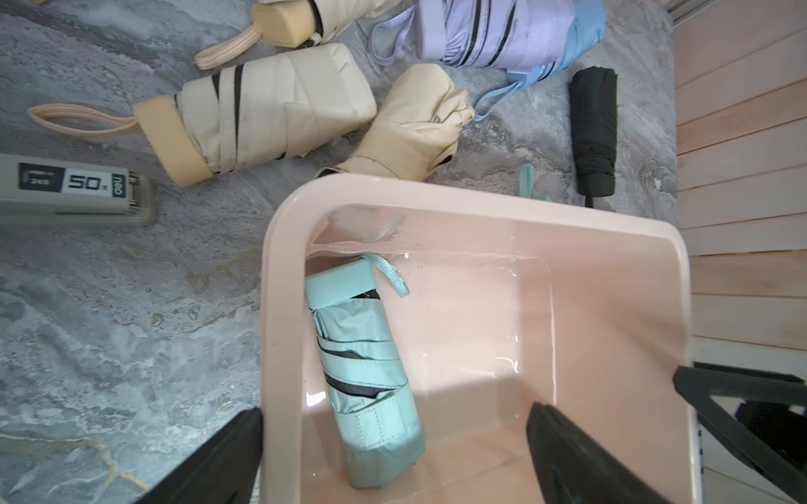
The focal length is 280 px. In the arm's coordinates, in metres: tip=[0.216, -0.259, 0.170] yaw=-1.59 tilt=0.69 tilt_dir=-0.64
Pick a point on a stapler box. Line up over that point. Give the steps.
Stapler box: pixel (75, 187)
Going straight down, the gripper lands at: (329, 349)
Error right in the picture ~ -0.136 m
Error up in the picture ~ 0.091 m
Picture right, in the arm's axes = (cos(yaw), sin(yaw)) = (cos(-1.59), sin(-1.59)) = (-0.019, -1.000)
Picture up, in the arm's axes = (-sin(yaw), cos(yaw)) = (1.000, -0.019)
Move = error right * picture right + error up * picture up = -0.136 * (-0.019, -1.000) + 0.091 * (1.000, -0.019) = (0.094, 0.134) m
Target = tip + move = (0.216, -0.259) + (0.094, 0.134) = (0.310, -0.125) m
Distance to move = sqrt(0.094**2 + 0.134**2) = 0.164 m
Lined up before moving (within 0.02 m)? 0.164 >= 0.02, so no
